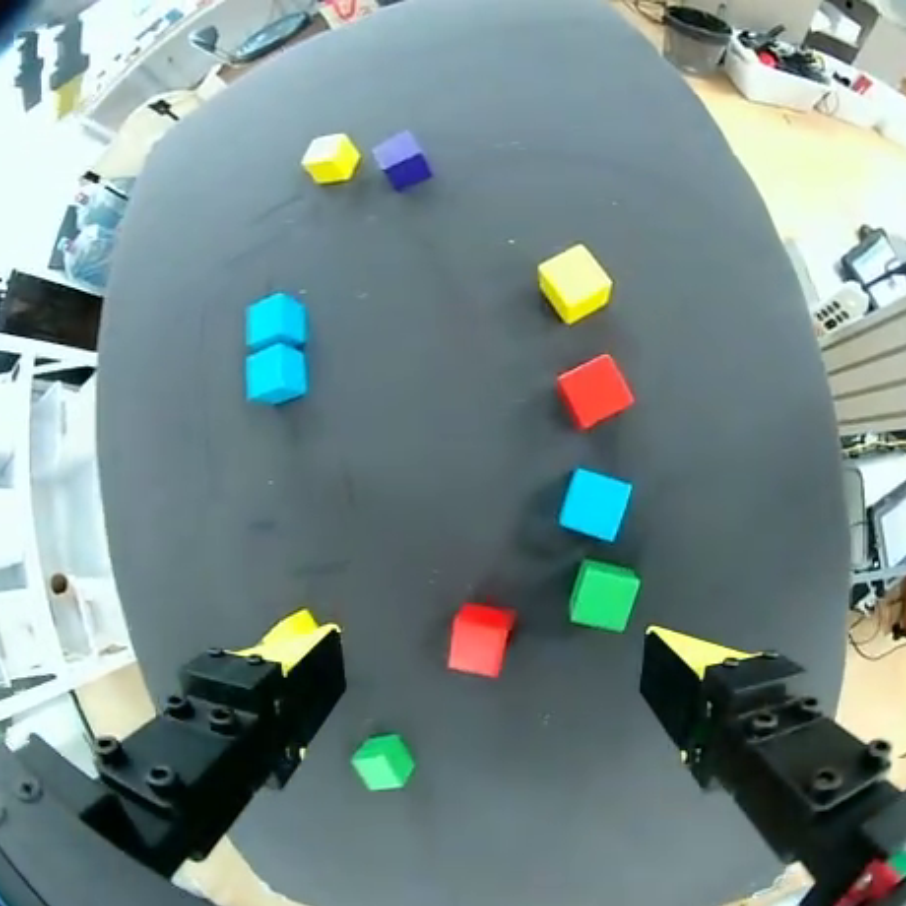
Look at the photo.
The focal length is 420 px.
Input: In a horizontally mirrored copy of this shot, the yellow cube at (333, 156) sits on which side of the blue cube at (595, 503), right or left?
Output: Right.
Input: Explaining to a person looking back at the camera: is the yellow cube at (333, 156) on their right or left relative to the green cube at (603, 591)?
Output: Right.
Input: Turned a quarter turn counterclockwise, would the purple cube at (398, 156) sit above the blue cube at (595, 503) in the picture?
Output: No.
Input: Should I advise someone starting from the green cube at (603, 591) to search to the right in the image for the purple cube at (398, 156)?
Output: No.
